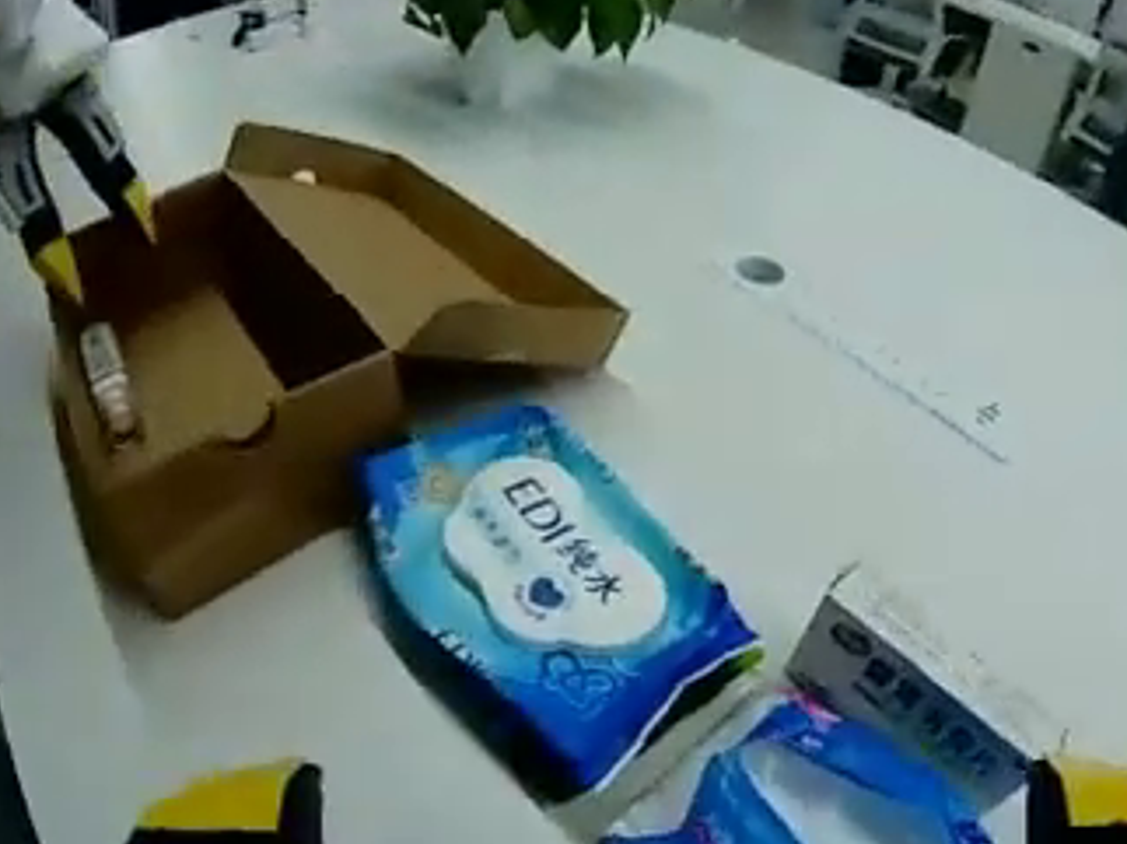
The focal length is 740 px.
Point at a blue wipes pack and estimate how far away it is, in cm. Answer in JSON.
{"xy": [547, 600], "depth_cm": 29.7}
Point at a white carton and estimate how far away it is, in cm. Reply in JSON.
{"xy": [873, 663], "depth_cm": 28.4}
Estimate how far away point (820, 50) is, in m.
3.926
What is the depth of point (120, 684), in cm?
26.7
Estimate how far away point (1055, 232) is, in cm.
75.4
